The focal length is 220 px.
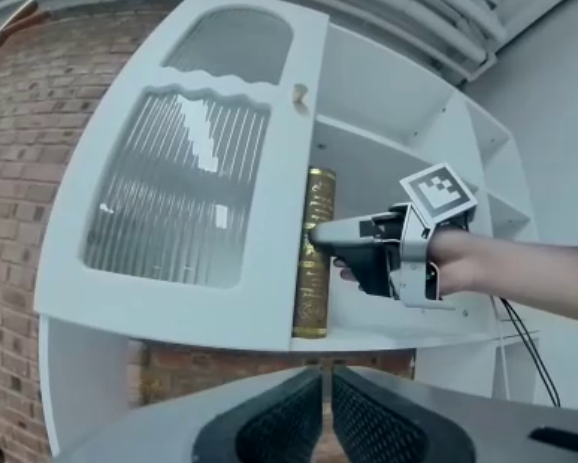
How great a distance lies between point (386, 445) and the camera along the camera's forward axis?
0.054 m

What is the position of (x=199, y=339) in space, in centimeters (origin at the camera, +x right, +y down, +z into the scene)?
(-9.2, 10.5, 20.5)

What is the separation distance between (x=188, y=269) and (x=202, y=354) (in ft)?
1.187

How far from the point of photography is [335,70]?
1.726 ft

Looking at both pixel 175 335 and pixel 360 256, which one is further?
pixel 360 256

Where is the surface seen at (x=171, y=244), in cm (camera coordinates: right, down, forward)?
(-12.6, 1.2, 23.2)

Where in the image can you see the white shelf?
[444, 333]

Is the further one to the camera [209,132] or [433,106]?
[433,106]

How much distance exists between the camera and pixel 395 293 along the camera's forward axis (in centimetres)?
25.6

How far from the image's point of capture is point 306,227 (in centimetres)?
28.1

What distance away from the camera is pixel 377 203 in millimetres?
540

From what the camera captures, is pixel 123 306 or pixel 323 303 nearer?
pixel 123 306

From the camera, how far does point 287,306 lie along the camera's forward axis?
0.227m

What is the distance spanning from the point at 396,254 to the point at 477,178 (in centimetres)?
35.6

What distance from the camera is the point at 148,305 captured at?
20.6cm

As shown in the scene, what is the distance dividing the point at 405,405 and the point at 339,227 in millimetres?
220

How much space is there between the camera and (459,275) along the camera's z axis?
20.6cm

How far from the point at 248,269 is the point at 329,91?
58.5 centimetres
